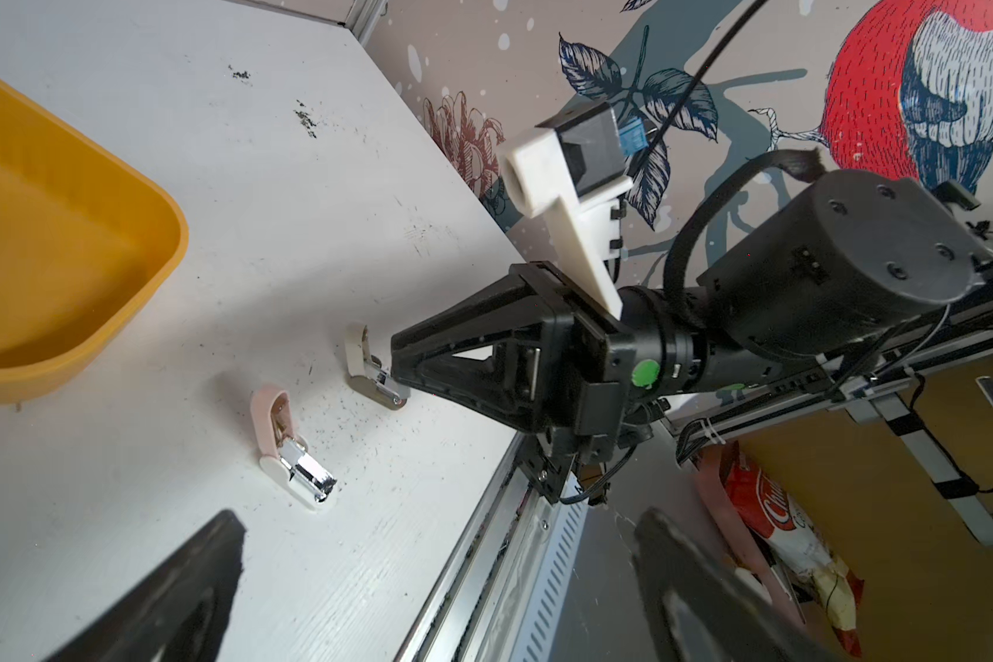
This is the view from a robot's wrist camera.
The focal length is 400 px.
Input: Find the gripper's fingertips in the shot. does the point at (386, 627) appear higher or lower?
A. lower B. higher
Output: A
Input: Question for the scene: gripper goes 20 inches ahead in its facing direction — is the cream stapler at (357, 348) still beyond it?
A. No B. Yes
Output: A
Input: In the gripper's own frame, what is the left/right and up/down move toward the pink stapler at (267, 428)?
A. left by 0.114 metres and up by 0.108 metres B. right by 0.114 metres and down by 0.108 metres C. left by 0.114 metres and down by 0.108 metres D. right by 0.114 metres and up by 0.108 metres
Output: C
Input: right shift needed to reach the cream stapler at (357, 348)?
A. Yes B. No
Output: B
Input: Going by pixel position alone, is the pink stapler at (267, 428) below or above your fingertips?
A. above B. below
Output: A
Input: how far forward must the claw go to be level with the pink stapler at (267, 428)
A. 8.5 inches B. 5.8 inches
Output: B
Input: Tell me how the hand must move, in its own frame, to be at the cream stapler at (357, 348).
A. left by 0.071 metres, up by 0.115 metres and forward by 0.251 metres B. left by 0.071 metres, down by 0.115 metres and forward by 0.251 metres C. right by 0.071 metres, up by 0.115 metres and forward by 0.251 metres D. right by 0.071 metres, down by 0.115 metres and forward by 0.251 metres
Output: B
